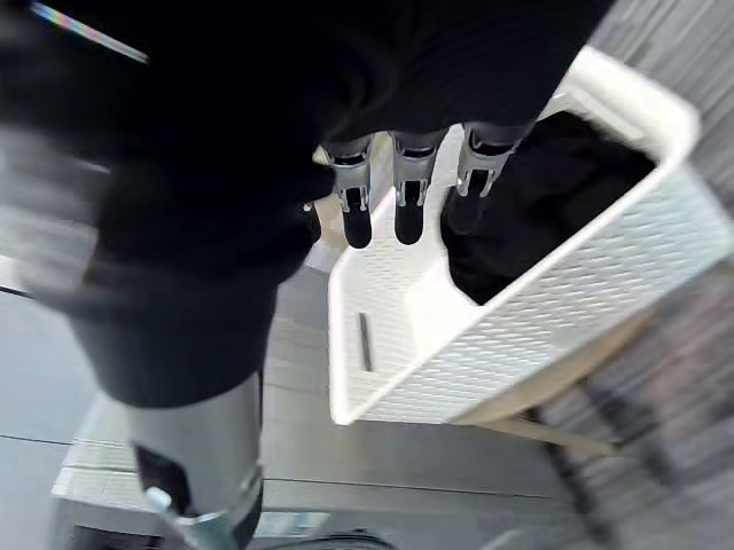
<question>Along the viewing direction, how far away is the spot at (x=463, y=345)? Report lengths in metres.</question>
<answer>0.356 metres.</answer>
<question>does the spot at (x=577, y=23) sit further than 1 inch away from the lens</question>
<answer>Yes.</answer>
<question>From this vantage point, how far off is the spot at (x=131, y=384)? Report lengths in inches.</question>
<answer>2.6 inches.</answer>
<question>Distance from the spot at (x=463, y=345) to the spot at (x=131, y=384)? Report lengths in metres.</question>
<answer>0.329 metres.</answer>
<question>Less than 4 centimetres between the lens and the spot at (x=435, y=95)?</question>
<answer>No.</answer>
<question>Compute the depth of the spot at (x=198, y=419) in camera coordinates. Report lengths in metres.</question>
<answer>0.075 metres.</answer>
